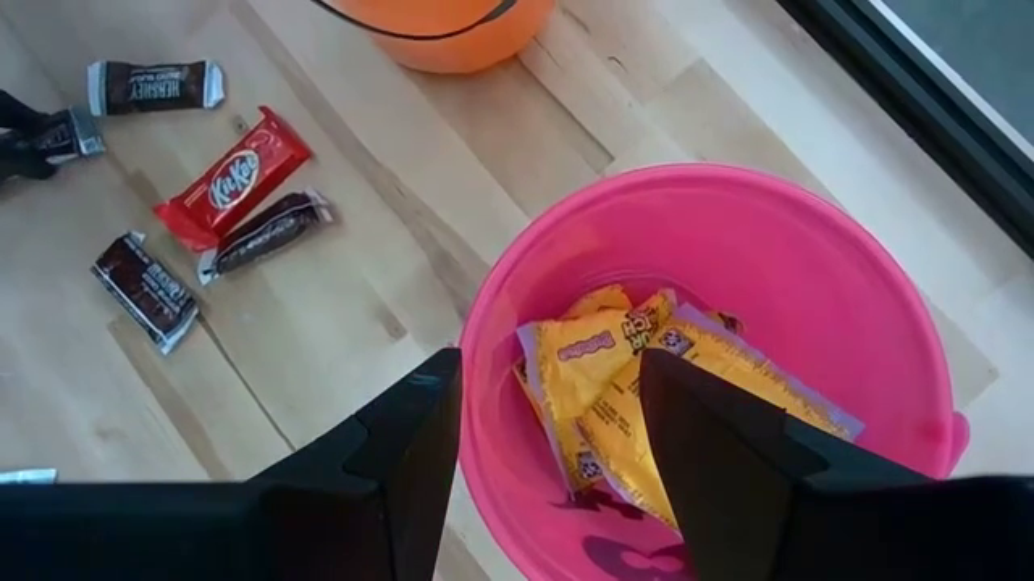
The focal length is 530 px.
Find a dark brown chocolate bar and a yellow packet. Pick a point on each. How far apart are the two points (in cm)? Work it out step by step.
Dark brown chocolate bar: pixel (152, 296), depth ≈ 28.3 cm
Yellow packet: pixel (584, 347), depth ≈ 22.0 cm
Offset across the image ≈ 22.6 cm
Depth offset = 28.3 - 22.0 = 6.3 cm
Distance = √(offset across the image² + depth offset²) = √(22.6² + 6.3²) = 23.5 cm
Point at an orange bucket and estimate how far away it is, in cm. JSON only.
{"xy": [440, 34], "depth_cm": 20.6}
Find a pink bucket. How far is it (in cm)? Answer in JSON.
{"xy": [713, 231], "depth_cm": 19.3}
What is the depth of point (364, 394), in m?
0.279
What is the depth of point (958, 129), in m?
0.262
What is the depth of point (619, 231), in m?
0.202
